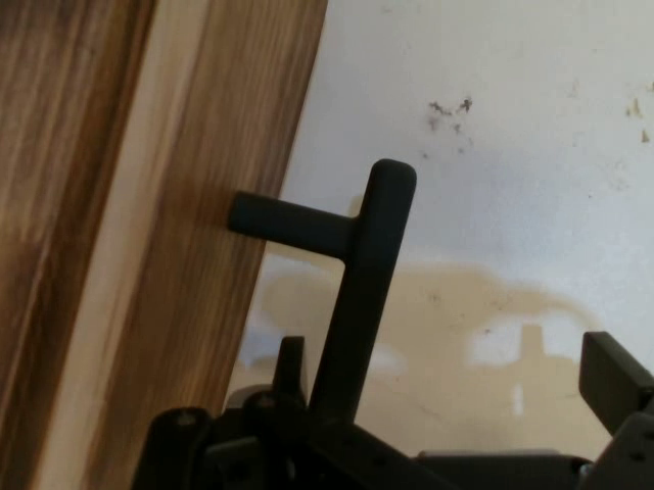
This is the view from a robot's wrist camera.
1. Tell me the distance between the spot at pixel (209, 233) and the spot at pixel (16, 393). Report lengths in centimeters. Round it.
7 cm.
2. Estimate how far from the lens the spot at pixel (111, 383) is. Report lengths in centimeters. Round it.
15 cm.
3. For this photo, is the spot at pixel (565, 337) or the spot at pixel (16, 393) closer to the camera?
The spot at pixel (16, 393).
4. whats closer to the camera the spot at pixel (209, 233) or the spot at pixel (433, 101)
The spot at pixel (209, 233).
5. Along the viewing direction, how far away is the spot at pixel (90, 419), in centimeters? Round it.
15 cm.
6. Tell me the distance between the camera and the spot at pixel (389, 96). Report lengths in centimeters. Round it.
26 cm.
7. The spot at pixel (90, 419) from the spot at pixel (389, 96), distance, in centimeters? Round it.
17 cm.
